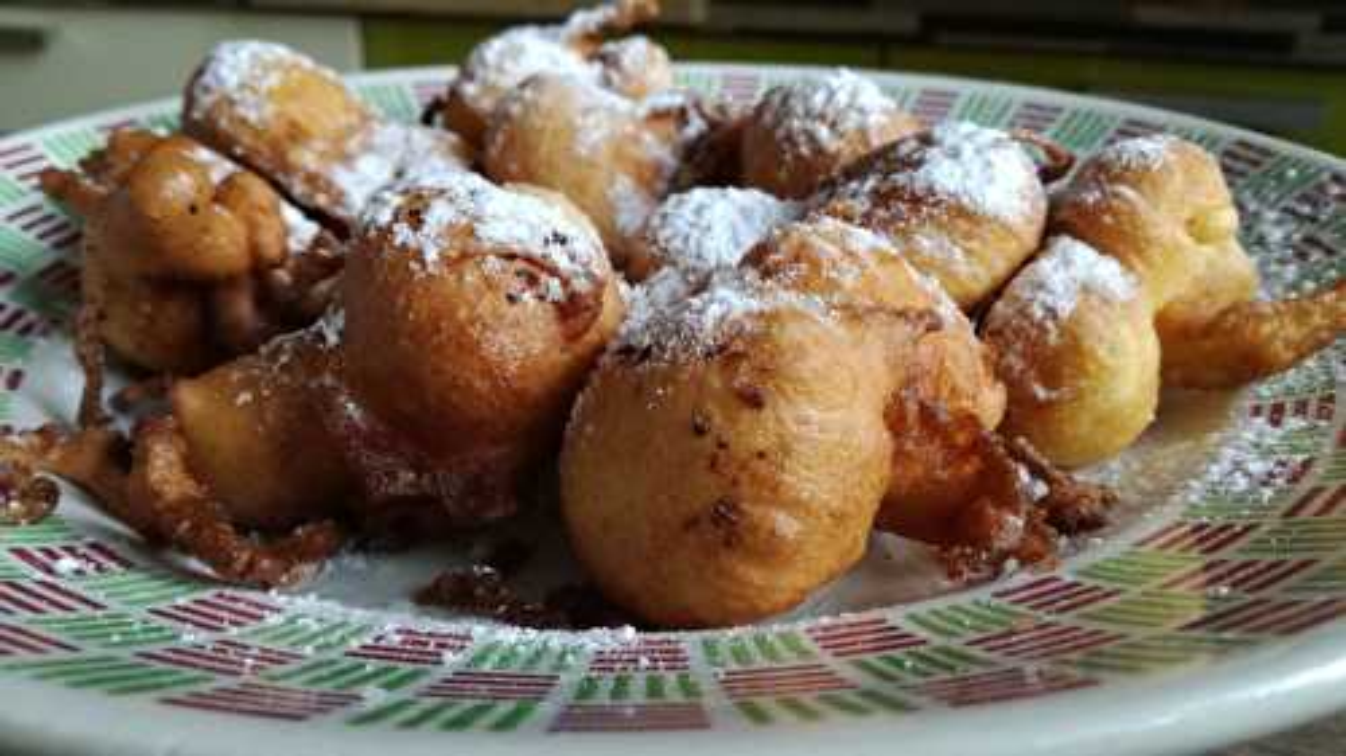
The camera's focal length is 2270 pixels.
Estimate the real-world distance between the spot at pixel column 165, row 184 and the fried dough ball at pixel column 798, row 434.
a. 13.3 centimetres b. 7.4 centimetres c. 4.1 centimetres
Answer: a
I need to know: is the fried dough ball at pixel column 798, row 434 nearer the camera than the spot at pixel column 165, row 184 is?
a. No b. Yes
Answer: b
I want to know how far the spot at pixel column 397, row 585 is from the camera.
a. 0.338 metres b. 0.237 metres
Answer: a
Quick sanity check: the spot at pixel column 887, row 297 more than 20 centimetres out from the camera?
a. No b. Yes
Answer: b
